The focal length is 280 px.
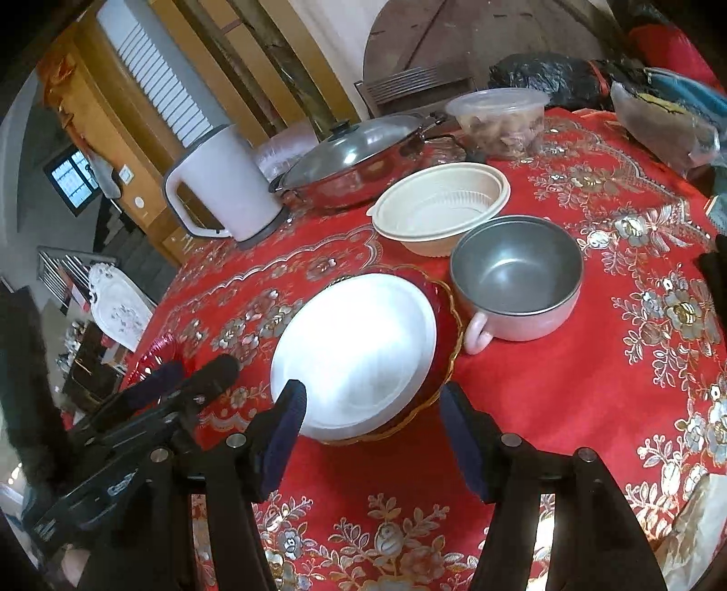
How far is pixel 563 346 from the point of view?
166 millimetres

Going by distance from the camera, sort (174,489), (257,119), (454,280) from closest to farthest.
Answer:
(174,489), (454,280), (257,119)

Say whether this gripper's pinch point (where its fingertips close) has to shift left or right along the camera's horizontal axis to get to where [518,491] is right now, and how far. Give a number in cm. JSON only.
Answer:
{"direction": "right", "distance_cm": 3.7}

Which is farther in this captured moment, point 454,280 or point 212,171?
point 212,171

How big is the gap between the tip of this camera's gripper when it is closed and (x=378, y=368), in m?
0.090

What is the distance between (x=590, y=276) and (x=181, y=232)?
1487 millimetres

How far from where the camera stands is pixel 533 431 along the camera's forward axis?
0.476ft

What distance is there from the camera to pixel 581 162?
0.269m

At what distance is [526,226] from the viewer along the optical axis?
0.198 metres

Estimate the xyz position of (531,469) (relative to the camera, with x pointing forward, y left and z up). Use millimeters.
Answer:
(60, -45, -44)

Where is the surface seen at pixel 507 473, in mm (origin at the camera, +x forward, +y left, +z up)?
(62, -38, -45)

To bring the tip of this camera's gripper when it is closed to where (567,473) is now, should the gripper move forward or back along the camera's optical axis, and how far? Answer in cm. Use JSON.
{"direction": "back", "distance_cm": 7.1}

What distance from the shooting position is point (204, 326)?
1.377ft

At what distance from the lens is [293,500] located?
182mm

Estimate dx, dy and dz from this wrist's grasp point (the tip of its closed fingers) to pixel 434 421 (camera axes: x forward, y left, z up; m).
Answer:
(0.052, -0.043, -0.039)

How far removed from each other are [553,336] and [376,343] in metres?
0.140

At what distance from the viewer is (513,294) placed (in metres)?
0.206

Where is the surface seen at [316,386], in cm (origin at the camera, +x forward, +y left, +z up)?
(21.0, 4.2, -5.7)

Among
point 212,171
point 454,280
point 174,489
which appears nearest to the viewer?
point 174,489

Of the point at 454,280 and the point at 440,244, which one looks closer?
the point at 454,280

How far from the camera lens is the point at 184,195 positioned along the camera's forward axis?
96.7cm

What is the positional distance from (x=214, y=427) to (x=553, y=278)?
0.373 meters

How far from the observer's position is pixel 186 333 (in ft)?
1.448

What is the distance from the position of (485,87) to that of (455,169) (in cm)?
68.2

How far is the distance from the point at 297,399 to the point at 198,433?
0.270m

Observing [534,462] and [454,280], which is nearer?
[534,462]

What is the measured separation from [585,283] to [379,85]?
84.6 cm
